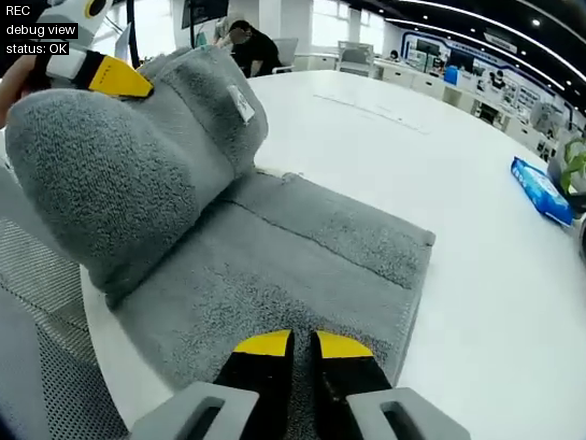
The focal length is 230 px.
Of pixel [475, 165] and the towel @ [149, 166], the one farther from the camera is pixel [475, 165].
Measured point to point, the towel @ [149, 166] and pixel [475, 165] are 45 cm apart.
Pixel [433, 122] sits 45 cm from the camera.
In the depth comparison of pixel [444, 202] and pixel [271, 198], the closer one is pixel [271, 198].
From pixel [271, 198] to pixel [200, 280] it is 9 cm.
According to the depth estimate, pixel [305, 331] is 11 cm from the camera.
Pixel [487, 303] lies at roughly 12 cm from the camera.
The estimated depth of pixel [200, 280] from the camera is 14 cm.
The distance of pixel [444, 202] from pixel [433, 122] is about 37 cm.
